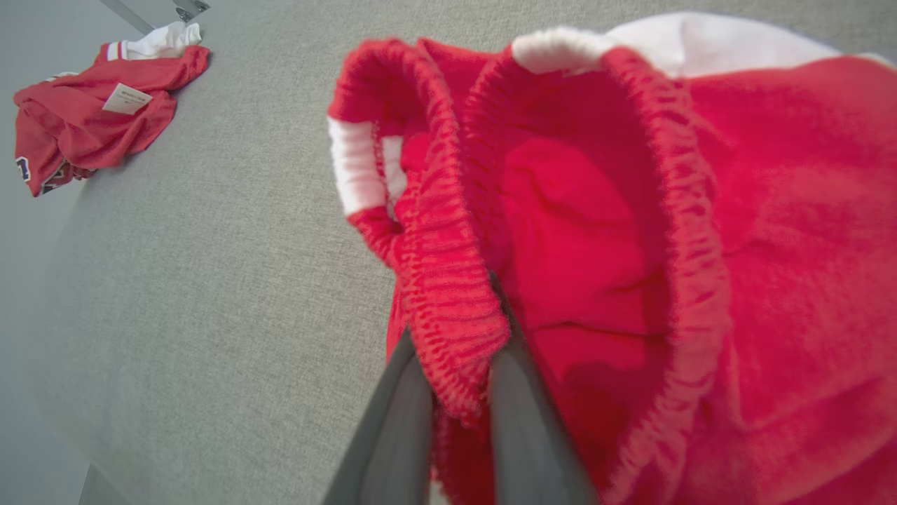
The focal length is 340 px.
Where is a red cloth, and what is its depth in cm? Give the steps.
Pixel: (76, 139)
Edge pixels: (90, 67), (136, 152)
Size in the image = √((136 − 90)² + (152 − 67)²) = 97 px
Real size ≈ 8.9 cm
Depth = focal length × real size ÷ size in the image = 340 × 8.9 ÷ 97 = 31.2 cm
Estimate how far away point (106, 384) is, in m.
0.241
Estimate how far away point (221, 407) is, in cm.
18.8
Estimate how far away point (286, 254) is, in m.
0.194
